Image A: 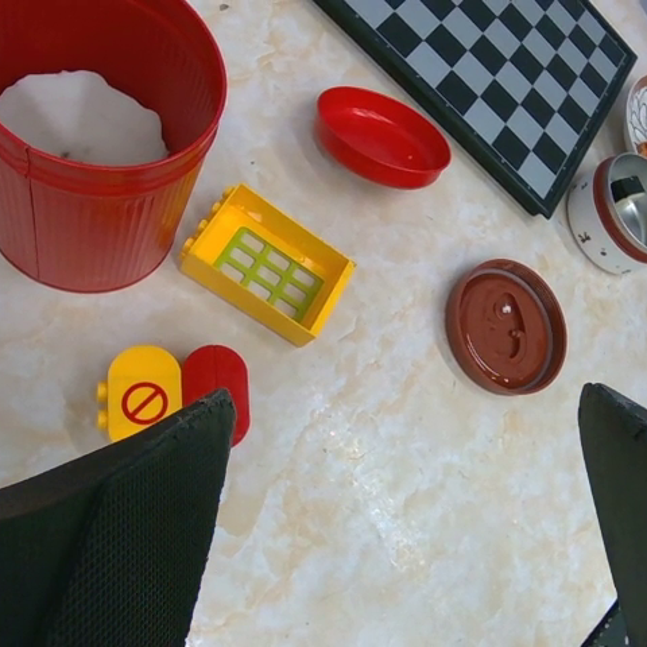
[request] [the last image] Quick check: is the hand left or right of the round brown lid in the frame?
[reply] left
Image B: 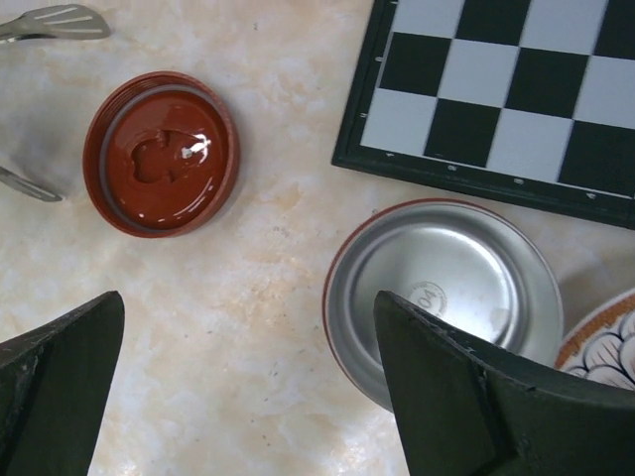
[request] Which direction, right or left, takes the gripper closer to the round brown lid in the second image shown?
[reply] left
